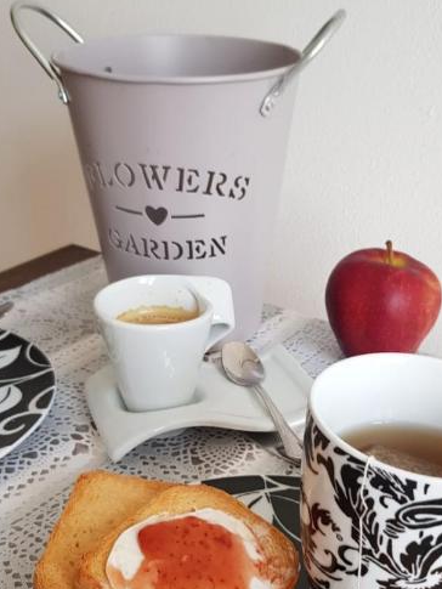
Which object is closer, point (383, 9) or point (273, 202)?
point (273, 202)

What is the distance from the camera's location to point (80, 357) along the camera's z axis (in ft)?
2.42

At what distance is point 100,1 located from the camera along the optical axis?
1119 mm

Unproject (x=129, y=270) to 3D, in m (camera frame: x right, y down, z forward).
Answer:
(-0.08, -0.02, 0.72)

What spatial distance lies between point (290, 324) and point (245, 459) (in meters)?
0.26

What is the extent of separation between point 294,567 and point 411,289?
0.35m

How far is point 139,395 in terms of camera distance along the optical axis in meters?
0.60

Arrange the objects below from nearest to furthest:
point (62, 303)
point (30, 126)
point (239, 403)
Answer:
point (239, 403) → point (62, 303) → point (30, 126)

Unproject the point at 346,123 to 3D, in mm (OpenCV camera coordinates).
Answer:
(155, -210, 941)

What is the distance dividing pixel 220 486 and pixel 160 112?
301 mm

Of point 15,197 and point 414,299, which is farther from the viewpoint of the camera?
point 15,197

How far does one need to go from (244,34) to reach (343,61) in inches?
5.5

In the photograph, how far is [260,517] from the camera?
1.48 feet

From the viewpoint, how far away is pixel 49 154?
4.29 ft

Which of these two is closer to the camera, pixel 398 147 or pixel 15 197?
pixel 398 147

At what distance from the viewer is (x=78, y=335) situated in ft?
2.56

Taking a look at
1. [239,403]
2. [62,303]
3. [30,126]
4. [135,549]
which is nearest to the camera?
[135,549]

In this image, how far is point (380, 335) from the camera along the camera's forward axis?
71cm

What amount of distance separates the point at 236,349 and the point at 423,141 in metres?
0.38

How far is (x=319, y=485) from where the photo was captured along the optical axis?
0.37m

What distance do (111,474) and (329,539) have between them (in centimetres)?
18

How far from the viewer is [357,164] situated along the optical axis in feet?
3.13

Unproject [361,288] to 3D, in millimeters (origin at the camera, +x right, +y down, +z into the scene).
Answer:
(132, -6, 709)
